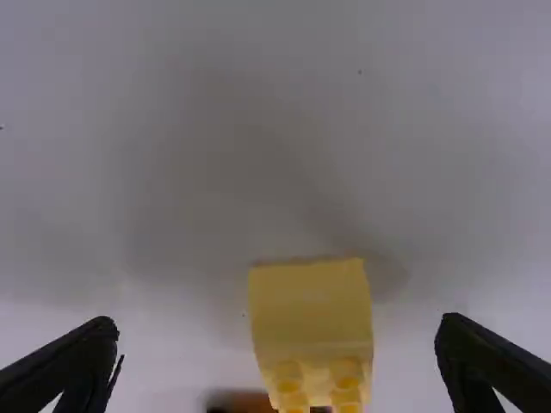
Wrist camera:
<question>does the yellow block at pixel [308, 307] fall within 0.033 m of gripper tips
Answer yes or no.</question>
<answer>yes</answer>
